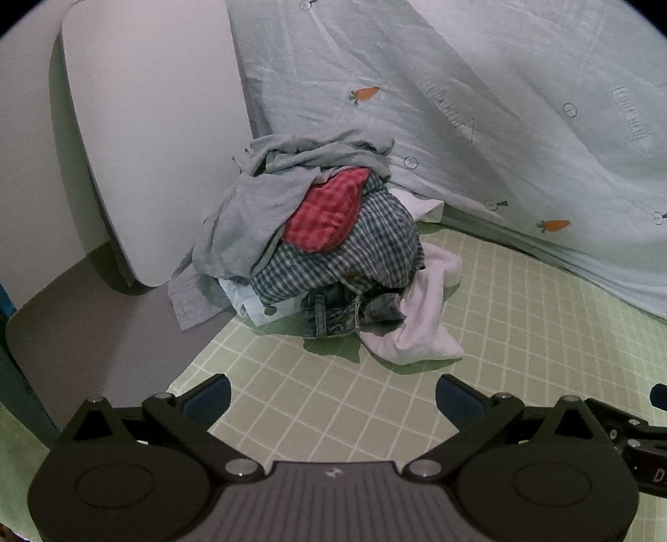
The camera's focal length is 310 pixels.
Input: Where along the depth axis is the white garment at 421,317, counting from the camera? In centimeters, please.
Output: 41.0 centimeters
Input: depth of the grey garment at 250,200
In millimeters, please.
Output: 426 millimeters
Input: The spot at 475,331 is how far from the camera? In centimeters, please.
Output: 44.2 centimeters
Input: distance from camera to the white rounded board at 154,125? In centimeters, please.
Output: 46.4 centimeters
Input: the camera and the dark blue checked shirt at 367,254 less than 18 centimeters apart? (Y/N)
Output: N
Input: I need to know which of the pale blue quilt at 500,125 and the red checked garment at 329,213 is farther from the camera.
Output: the pale blue quilt
